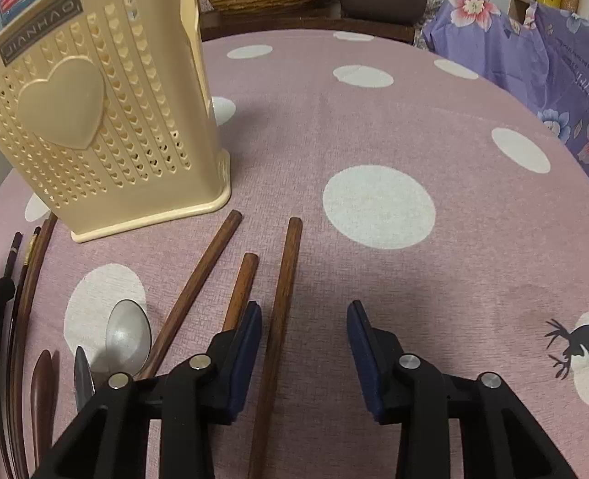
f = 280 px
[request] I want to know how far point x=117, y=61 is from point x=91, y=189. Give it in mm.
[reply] roughly 85 mm
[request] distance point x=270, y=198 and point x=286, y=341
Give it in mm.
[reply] That's roughly 90 mm.
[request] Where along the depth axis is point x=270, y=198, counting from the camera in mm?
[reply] It's about 175 mm away.
